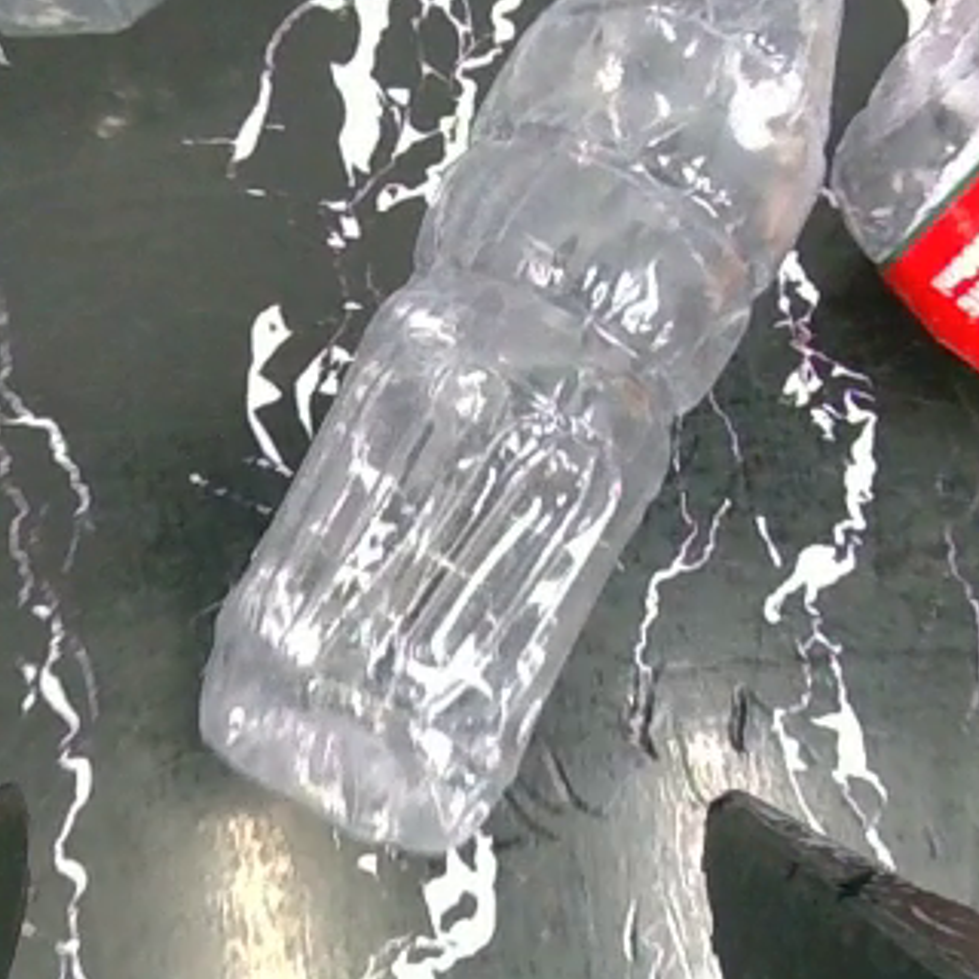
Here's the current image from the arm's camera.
Suppose you drive the end effector forward by 70 millimeters. Would you still come up short of the bottle at (631, 194)?
Answer:
Yes
Is my end effector aligned on the bottle at (631, 194) inside 30 millimeters?
Answer:
No
